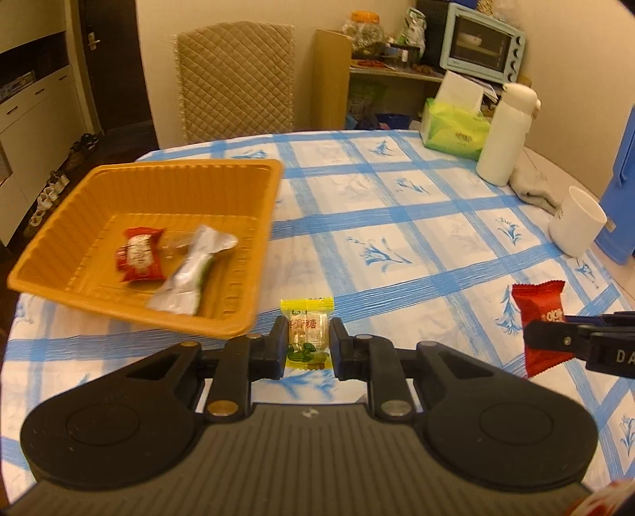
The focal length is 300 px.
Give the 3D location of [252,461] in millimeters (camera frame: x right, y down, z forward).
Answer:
(-11, 39, 44)

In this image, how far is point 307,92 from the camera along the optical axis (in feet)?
3.872

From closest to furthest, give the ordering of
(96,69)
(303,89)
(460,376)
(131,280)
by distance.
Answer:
(460,376), (131,280), (303,89), (96,69)

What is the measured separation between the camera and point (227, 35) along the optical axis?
0.793 meters

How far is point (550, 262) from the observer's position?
1.045 feet

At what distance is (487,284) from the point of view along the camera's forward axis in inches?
11.46

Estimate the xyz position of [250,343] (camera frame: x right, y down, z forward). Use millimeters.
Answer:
(-21, 32, 98)

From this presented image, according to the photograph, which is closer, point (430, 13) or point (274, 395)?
point (274, 395)

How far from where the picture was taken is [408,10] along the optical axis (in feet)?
2.874

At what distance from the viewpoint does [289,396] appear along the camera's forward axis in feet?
0.687

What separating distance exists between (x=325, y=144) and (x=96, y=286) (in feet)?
1.362

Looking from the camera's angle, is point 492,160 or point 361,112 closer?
point 492,160

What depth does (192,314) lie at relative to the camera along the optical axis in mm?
229

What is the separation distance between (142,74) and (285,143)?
2646mm

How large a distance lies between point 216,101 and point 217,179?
805 mm

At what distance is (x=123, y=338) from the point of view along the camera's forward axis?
0.229m

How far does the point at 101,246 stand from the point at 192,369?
32.2cm

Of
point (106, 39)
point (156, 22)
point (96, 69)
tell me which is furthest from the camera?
point (96, 69)

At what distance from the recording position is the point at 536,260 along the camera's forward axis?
0.320 metres

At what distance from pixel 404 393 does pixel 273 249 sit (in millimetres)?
260

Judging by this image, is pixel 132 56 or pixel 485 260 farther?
pixel 132 56

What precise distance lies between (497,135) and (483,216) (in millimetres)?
156

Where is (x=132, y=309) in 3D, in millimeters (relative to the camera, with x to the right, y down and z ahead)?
(-127, 41, 182)
